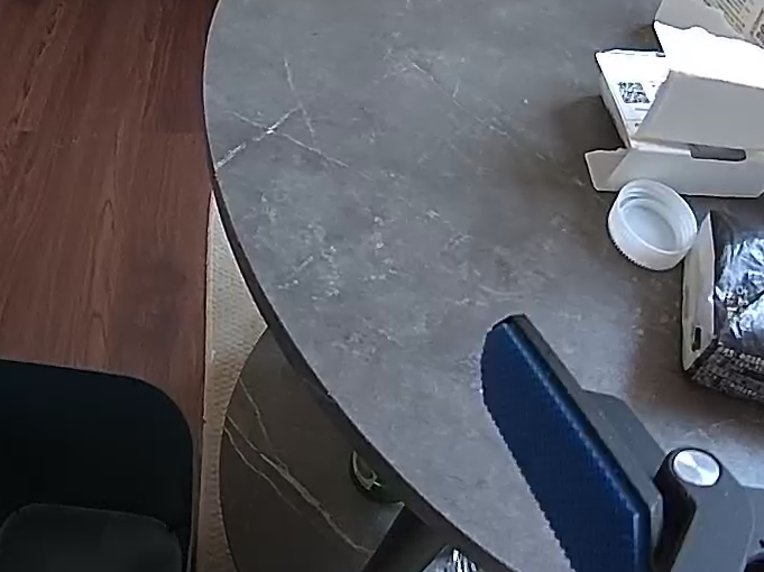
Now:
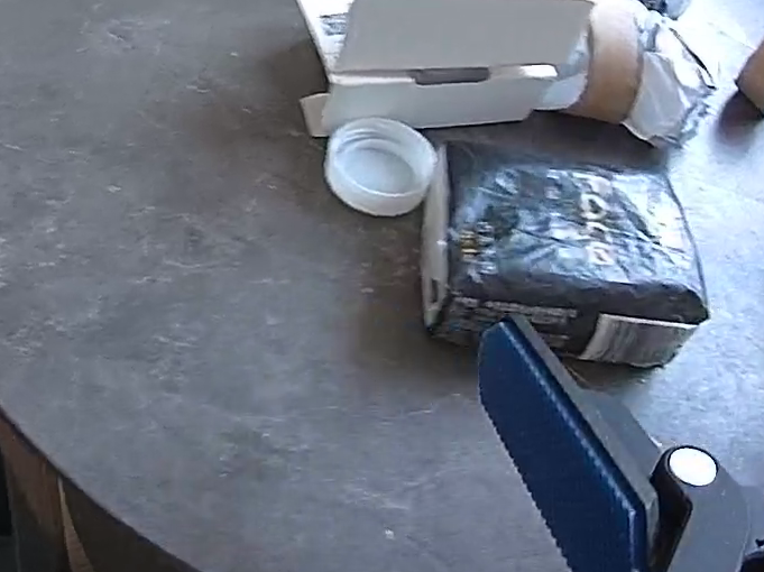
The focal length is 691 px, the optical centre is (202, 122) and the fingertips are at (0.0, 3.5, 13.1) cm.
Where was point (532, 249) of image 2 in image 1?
out of view
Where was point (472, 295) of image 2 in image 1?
[732, 347]
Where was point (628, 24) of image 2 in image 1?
out of view
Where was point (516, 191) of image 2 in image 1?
out of view
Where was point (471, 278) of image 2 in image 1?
[733, 333]
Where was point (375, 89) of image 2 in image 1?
[659, 156]
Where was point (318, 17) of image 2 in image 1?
[616, 83]
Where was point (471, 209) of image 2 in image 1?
[733, 273]
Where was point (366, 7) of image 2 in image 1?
[674, 87]
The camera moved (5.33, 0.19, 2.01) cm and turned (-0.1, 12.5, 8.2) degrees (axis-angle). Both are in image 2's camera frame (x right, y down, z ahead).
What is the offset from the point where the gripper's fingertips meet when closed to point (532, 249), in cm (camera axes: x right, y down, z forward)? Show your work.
Same point in image 1: out of view, so can't triangulate
Depth by eye ≈ 14.7 cm
Right of the camera ≈ 7.7 cm
Down from the camera ≈ 3.0 cm
From the fingertips = (right, down, depth) − fingertips = (7.7, 3.0, 14.7) − (0.0, 3.5, 13.1) = (7.7, -0.5, 1.6) cm
Would the fingertips close on that exact spot? no
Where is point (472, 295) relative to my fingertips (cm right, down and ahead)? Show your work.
Same point in image 1: (732, 347)
Lens distortion: too large to triangulate
Depth by eye ≈ 14.2 cm
Right of the camera ≈ 6.0 cm
Down from the camera ≈ 3.8 cm
From the fingertips = (right, down, depth) − fingertips = (6.0, 3.8, 14.2) − (0.0, 3.5, 13.1) = (6.0, 0.3, 1.1) cm
Would the fingertips close on that exact spot? no
